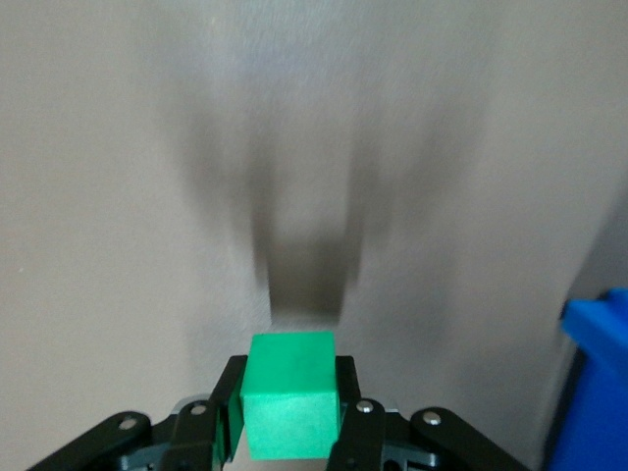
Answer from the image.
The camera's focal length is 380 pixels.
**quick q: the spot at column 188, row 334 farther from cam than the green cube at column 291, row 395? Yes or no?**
yes

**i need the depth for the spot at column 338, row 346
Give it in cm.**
21.5 centimeters

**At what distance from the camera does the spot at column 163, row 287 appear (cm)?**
20.1 centimeters

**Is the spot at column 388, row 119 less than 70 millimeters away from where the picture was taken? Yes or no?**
no

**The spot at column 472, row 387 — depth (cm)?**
22.6 centimeters

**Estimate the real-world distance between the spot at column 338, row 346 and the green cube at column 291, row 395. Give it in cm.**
8.0 centimeters

